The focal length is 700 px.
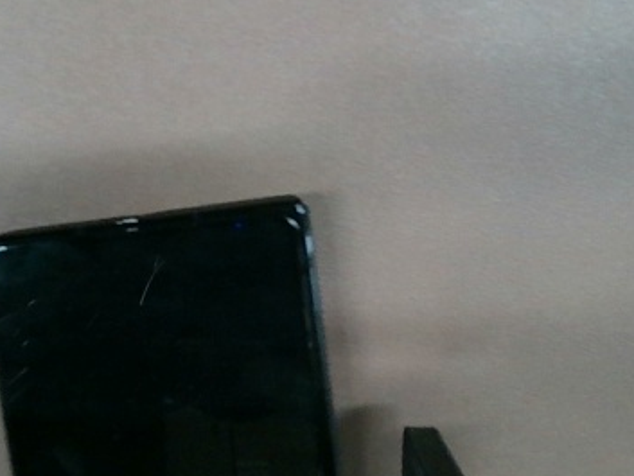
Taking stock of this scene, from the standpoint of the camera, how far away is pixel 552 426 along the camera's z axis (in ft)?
0.561

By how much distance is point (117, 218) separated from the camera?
0.144 meters

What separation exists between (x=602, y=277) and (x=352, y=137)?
0.214 ft

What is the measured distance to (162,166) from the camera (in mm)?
150

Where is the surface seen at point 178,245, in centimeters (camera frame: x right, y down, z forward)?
(-2.9, 0.1, 14.3)

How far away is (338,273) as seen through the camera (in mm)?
159

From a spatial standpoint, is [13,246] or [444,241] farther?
[444,241]

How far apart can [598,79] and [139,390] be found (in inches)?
4.72

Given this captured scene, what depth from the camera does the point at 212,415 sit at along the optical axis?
14.8cm

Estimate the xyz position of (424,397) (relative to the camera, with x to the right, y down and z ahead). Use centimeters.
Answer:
(2.4, 3.6, 16.6)

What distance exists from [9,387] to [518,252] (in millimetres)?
115

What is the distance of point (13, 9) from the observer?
140 mm

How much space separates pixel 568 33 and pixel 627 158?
0.031 m

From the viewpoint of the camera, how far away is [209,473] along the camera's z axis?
0.150m

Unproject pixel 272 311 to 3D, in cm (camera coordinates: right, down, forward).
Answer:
(-1.0, 1.5, 14.6)

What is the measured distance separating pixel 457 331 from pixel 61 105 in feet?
0.334

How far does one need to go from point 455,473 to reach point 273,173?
6.9cm

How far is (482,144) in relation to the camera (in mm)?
157

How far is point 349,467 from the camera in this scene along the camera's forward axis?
0.168m
